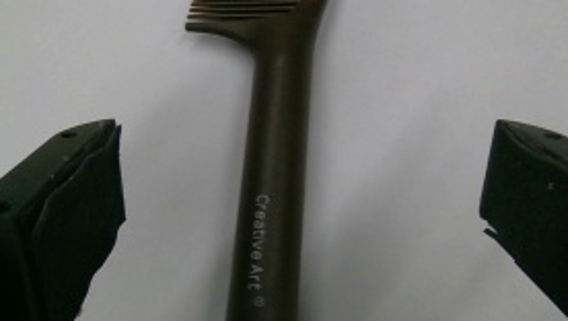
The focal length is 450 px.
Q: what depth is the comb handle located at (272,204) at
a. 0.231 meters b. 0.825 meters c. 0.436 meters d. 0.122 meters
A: d
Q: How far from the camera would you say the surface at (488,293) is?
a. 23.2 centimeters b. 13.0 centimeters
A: b
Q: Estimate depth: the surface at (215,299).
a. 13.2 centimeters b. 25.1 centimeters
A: a
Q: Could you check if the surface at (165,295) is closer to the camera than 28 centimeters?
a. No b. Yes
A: b
